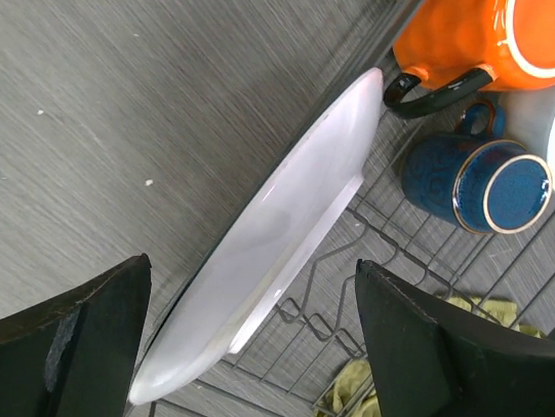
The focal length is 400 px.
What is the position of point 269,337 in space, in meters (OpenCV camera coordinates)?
(-0.007, 0.111, 0.345)

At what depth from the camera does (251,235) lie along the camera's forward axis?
0.12 meters

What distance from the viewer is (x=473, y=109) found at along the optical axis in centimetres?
29.6

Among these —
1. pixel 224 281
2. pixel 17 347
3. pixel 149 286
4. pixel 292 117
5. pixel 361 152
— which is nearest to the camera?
pixel 17 347

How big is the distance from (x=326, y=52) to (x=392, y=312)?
0.761 ft

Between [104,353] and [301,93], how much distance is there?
23.8 centimetres

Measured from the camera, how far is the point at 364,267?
140 millimetres

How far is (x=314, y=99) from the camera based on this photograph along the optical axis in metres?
0.30

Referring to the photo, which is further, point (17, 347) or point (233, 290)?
point (233, 290)

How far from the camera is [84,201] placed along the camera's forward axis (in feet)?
0.89

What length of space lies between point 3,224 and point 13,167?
0.132 ft

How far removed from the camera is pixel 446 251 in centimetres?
37.6

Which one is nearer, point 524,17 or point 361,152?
point 361,152

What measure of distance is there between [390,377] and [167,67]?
233mm

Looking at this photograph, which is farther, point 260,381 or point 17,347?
point 260,381

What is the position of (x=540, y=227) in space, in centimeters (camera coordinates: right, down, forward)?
(25.9, 1.9, 40.5)

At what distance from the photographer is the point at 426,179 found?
0.936ft

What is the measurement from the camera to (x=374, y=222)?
1.127ft

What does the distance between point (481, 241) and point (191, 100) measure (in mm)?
294

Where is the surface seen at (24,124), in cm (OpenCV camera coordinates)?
(-16.2, -5.3, 24.8)

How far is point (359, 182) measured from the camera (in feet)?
0.61

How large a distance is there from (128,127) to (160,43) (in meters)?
0.06

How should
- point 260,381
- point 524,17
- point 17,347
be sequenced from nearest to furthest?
point 17,347
point 524,17
point 260,381
